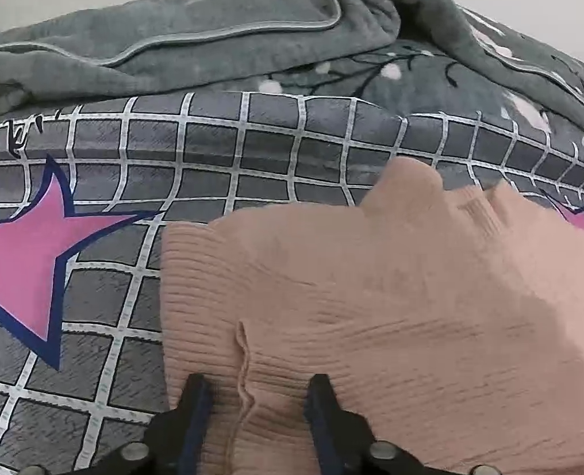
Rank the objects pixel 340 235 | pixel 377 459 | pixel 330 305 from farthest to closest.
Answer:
1. pixel 340 235
2. pixel 330 305
3. pixel 377 459

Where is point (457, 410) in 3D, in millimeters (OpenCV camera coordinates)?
(63, 61, 109)

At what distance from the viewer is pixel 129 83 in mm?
252

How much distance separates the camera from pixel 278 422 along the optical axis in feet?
0.323

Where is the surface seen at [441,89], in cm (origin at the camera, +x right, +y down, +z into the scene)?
(13.7, -13.9, 28.4)

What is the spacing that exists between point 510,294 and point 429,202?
80 mm

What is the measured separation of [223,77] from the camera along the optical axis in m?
0.275

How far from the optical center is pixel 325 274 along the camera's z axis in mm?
164

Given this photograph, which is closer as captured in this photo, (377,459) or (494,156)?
(377,459)

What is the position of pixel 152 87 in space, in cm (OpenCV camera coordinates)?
(-11.0, -12.9, 25.8)

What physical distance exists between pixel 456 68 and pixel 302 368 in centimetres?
32.5

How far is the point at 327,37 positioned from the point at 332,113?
3.58 inches

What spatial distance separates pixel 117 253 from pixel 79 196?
0.308ft

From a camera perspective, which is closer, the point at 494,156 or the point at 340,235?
the point at 340,235

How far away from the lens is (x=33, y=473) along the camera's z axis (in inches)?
1.94

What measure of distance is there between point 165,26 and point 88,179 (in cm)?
16.7

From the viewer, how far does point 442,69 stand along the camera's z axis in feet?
0.958

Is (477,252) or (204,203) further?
(204,203)

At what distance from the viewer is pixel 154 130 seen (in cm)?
23.5

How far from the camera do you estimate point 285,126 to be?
0.256m

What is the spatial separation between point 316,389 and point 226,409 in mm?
30

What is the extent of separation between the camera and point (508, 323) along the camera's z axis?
150 millimetres

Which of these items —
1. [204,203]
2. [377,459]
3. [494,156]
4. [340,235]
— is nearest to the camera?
[377,459]
